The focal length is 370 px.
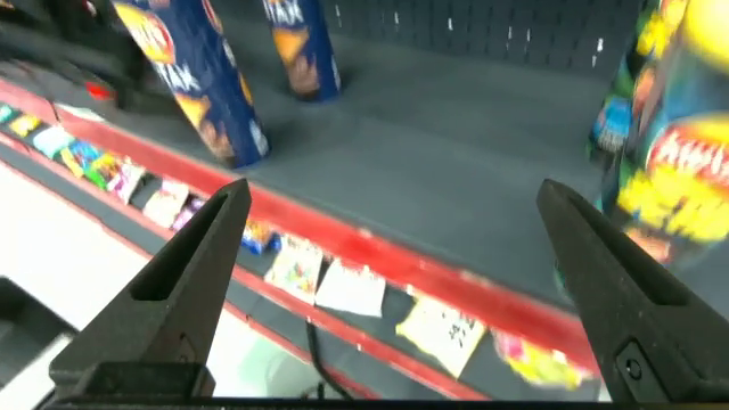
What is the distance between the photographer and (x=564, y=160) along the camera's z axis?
1.219 ft

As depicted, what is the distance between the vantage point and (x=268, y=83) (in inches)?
20.68

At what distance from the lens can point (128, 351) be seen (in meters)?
0.066

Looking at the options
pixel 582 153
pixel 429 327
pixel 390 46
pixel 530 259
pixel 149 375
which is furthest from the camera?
pixel 429 327

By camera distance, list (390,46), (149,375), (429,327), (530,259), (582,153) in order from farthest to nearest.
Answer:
(429,327), (390,46), (582,153), (530,259), (149,375)

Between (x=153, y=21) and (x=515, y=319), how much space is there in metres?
0.374

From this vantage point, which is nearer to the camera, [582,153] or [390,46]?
[582,153]

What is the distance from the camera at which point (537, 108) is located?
425 mm

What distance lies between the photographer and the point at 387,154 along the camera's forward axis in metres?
0.408

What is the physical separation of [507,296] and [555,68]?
332 mm

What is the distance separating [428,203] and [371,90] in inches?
7.71

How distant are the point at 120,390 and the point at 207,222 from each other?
0.050m

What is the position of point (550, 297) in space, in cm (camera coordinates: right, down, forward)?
(14.8, 7.4, 29.4)

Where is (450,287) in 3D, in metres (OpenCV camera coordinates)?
(0.079, 0.076, 0.341)

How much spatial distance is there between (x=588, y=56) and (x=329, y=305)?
597mm

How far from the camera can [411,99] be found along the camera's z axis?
461 mm

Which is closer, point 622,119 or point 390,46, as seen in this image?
point 622,119

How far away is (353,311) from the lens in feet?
2.401

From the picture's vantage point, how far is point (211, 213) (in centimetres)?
10.6

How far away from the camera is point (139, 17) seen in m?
0.269

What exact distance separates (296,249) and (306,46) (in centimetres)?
50.3

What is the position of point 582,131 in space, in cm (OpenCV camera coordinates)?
(23.3, -7.9, 39.5)

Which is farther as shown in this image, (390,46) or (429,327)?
(429,327)
